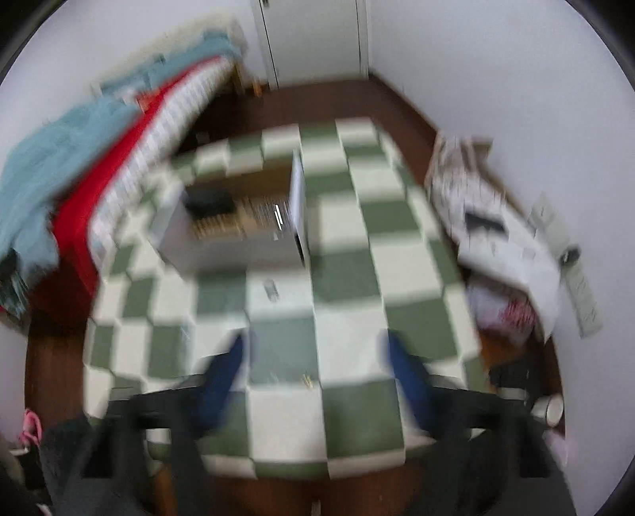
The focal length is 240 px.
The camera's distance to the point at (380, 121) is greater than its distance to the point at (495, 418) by 1220 millimeters.
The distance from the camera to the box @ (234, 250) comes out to 257 millimeters.
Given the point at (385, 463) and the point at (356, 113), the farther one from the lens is the point at (356, 113).
